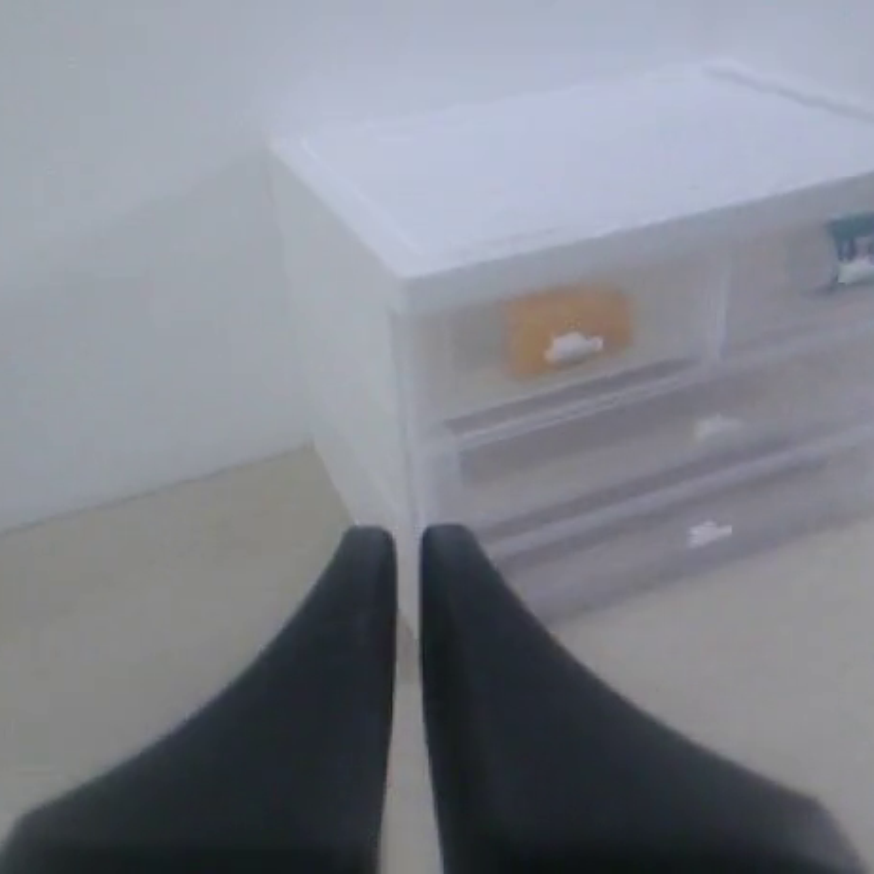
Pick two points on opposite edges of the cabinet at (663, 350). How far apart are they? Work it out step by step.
Actual size ≈ 34.3 cm
Opposite edges: (625, 70), (693, 568)
Size in the image = √((693 - 625)² + (568 - 70)²) = 503 px
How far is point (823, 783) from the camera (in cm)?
44.1
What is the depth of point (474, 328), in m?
0.446
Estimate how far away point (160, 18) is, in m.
0.539
